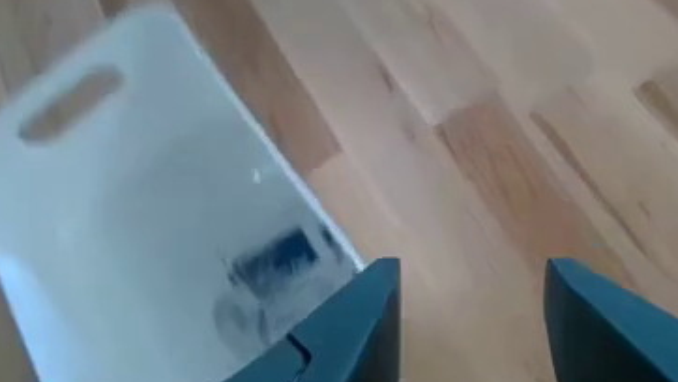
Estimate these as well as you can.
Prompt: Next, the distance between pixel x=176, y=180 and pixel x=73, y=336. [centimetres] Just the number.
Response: 9.2

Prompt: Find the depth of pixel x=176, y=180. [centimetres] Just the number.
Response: 35.0

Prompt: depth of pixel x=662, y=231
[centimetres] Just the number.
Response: 25.3

